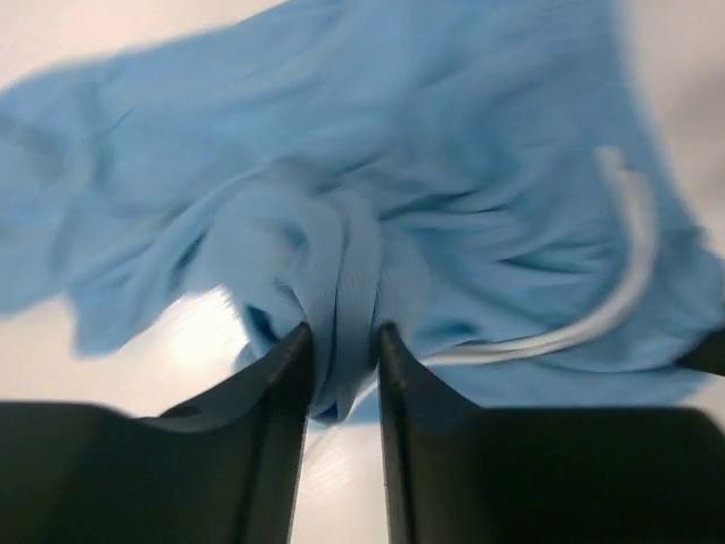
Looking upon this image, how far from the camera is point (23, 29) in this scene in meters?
0.287

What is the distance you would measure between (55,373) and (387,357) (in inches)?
12.38

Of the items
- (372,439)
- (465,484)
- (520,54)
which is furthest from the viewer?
(372,439)

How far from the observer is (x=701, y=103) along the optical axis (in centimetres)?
27.6

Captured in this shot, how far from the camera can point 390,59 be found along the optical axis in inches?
10.63

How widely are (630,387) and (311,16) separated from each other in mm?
306

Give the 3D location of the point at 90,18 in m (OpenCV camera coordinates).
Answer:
(-0.173, -0.161, 0.284)

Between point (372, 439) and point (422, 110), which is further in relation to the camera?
point (372, 439)

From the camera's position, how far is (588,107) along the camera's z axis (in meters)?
0.273

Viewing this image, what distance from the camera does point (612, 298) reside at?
275 mm

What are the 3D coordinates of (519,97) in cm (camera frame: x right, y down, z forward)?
(9.5, -10.5, 26.9)

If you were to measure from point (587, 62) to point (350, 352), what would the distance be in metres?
0.241

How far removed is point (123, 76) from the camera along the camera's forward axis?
286mm

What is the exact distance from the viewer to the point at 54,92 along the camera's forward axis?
0.951 feet

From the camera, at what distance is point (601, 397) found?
0.930 feet

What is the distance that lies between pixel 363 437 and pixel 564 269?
0.179 meters

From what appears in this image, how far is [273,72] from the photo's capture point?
0.905ft

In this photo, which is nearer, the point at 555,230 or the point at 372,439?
the point at 555,230

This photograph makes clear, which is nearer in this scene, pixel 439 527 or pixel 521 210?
pixel 439 527

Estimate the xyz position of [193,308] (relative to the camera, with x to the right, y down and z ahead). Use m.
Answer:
(-0.117, 0.025, 0.309)

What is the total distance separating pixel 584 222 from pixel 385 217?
12.2cm

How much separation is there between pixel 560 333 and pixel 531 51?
171 millimetres

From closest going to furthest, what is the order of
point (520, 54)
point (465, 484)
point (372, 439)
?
point (465, 484)
point (520, 54)
point (372, 439)
